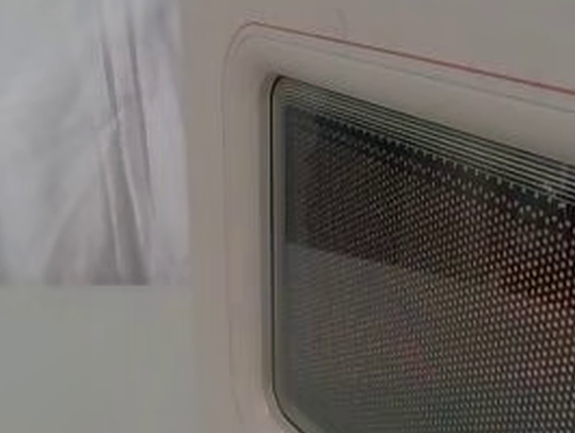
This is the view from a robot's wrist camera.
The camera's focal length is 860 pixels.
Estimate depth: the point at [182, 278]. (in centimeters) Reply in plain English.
The distance between the lens and the point at [182, 278] is 72.1 centimeters.
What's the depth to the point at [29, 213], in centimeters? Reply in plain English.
Relative to the camera, the point at [29, 213] sits at a depth of 70.4 centimeters.
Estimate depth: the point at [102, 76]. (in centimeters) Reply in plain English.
The distance between the lens and the point at [102, 76] is 67.1 centimeters.
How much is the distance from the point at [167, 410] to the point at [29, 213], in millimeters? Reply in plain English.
From the point at [167, 410] to the point at [29, 213] it is 290 millimeters.
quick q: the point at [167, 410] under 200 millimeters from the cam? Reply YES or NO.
NO
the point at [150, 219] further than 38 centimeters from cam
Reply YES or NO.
YES
